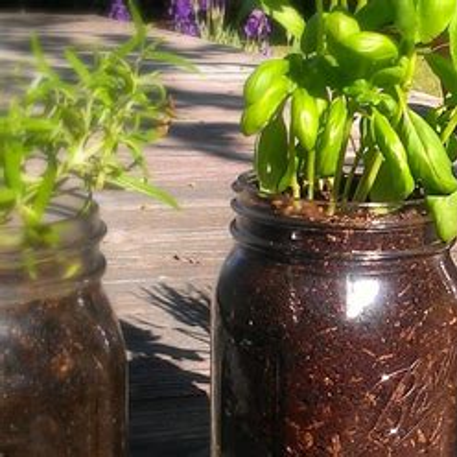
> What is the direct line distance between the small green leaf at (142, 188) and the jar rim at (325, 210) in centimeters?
8.3 centimeters
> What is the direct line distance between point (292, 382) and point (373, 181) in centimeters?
7.9 centimeters
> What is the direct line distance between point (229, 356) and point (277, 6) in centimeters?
13.0 centimeters
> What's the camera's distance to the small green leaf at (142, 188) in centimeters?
61.0 centimeters
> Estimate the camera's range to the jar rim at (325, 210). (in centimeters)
67.0 centimeters
